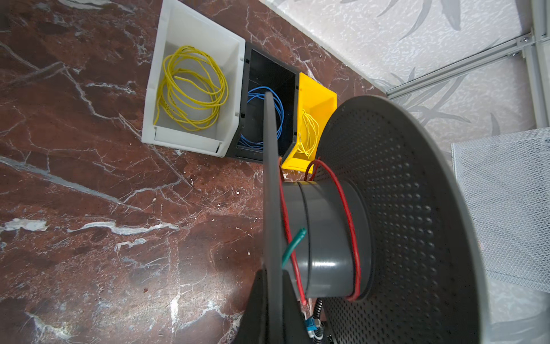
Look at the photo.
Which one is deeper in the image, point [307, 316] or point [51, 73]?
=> Point [307, 316]
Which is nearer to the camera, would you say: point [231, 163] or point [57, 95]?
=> Point [57, 95]
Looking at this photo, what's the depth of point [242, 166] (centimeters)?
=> 39 cm
